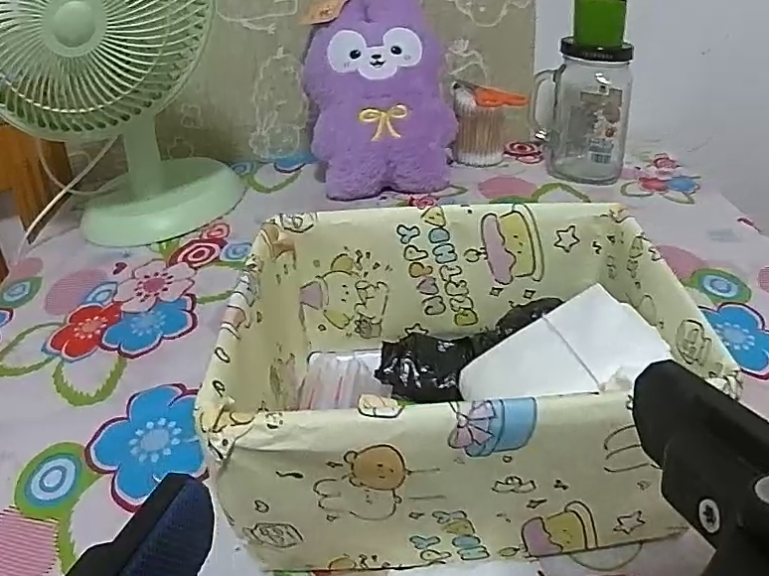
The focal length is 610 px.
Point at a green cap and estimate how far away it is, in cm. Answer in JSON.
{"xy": [597, 16], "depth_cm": 51.1}
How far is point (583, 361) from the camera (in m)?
0.242
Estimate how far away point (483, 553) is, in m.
0.237
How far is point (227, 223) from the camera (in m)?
0.520
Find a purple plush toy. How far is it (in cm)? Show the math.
Pixel: (371, 70)
Endpoints: (315, 103), (442, 83)
Size in the image = √((442 - 315)² + (103 - 83)²) = 129 px
True size ≈ 12.2 cm
Distance from the camera = focal length × true size / size in the image = 610 × 12.2 / 129 = 57.7 cm
